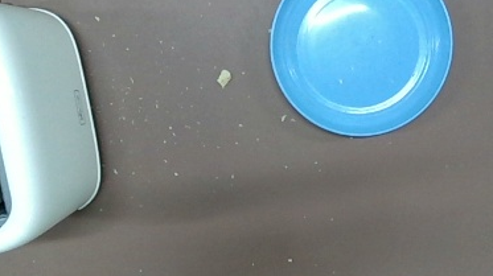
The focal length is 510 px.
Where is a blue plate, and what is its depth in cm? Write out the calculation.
Pixel: (360, 31)
Edges: (271, 44), (451, 44)
Apparent size = 451 − 271 = 180 px
Actual size ≈ 19.7 cm
Distance from the camera = focal length × actual size / apparent size = 510 × 19.7 / 180 = 55.8 cm
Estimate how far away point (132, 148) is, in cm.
58.9
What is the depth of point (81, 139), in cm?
53.7
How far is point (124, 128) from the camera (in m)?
0.59
